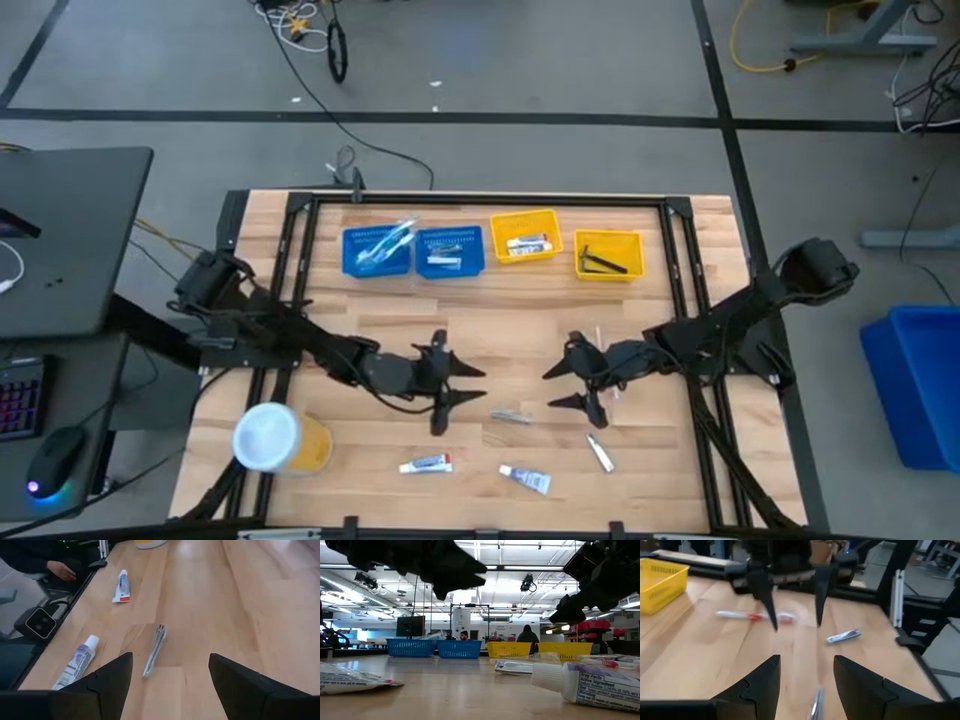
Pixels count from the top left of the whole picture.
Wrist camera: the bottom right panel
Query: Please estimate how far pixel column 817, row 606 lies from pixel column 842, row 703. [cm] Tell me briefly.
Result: Somewhere around 16.5 cm.
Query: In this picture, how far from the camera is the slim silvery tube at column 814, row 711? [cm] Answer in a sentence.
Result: Its depth is about 24.6 cm.
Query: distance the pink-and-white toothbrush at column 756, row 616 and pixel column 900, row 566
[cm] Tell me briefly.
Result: Just about 39.3 cm.
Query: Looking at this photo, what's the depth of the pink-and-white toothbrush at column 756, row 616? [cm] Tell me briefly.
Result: About 39.6 cm.
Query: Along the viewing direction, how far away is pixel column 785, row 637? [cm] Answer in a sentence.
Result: It's about 36.3 cm away.
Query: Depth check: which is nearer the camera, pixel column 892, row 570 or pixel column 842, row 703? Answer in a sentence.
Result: Pixel column 842, row 703 is closer.
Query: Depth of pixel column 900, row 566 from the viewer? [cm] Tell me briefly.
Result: Roughly 50.0 cm from the viewpoint.
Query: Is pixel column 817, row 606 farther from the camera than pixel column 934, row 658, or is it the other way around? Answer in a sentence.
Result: Pixel column 934, row 658 lies farther out.
